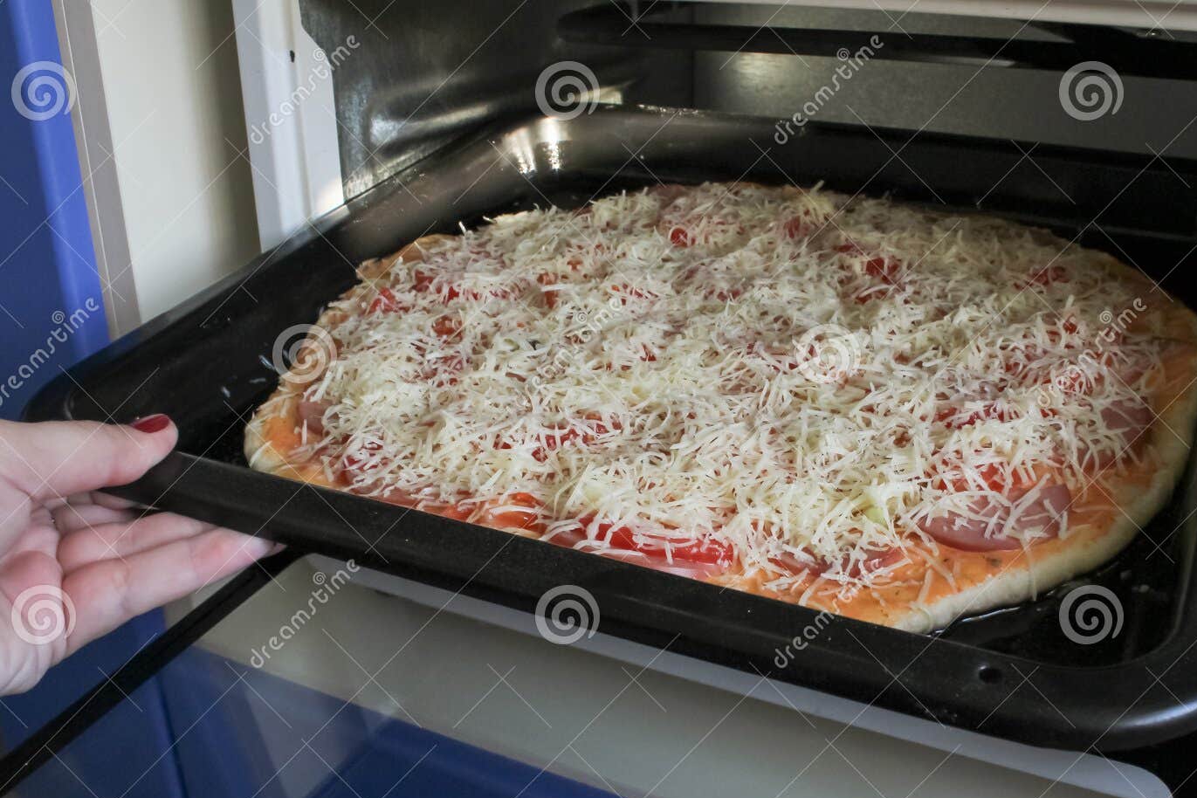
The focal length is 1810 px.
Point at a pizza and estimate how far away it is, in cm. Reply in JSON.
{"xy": [756, 393], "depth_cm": 58.6}
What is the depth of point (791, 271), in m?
0.67
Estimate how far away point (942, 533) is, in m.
0.53
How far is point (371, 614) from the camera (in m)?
0.66
